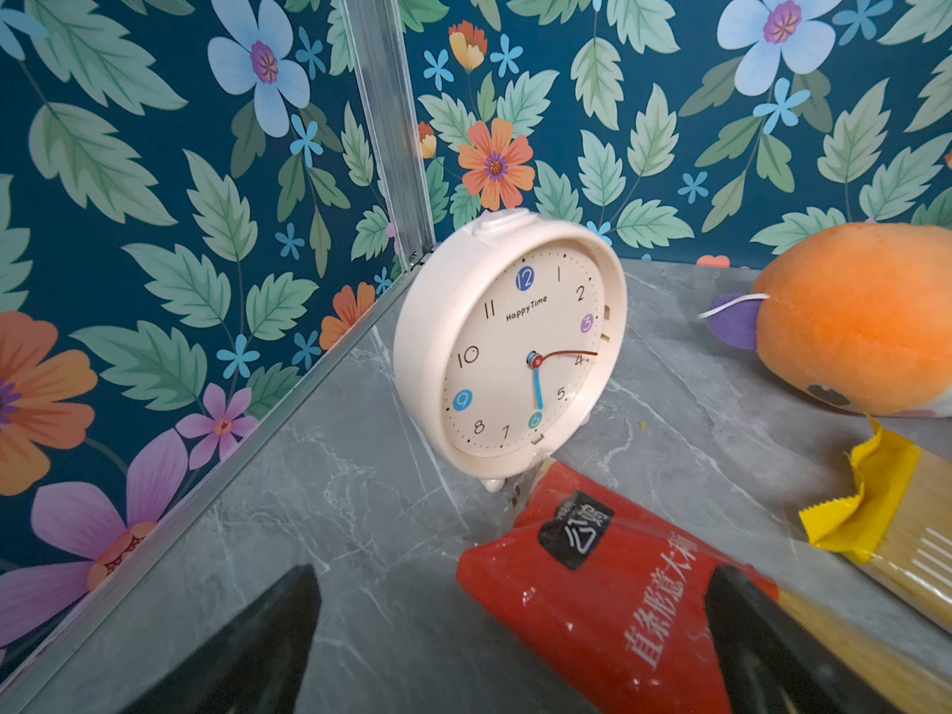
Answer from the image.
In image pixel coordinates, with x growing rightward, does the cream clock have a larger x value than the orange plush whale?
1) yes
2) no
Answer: 2)
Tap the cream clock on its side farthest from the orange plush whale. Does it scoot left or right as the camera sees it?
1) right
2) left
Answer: 1)
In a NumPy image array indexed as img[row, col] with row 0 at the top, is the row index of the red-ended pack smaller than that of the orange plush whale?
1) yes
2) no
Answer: 2)
